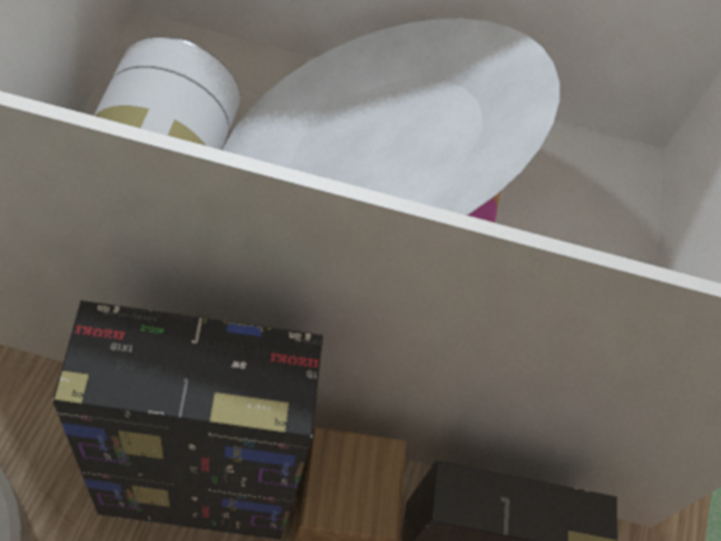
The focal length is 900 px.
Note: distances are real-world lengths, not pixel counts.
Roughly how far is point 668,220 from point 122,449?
0.370 metres

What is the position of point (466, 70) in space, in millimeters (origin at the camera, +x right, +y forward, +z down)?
(58, 497, -110)

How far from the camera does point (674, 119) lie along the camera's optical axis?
23.16 inches

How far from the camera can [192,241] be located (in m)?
0.339

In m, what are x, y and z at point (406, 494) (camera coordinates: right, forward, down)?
(0.024, 0.474, 0.116)

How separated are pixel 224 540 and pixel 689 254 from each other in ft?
0.975

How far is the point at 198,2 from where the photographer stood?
58.7cm

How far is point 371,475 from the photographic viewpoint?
413 mm

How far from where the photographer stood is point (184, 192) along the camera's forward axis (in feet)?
1.023

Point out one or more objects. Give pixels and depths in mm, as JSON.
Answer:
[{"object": "block", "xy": [349, 499], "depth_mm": 406}, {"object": "plate", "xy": [412, 112], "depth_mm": 494}, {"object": "box", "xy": [508, 526], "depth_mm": 400}]

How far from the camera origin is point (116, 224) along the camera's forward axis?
13.44 inches

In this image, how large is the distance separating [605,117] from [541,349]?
0.296 metres

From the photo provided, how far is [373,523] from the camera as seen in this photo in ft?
1.321

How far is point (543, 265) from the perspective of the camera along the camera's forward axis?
0.301 metres
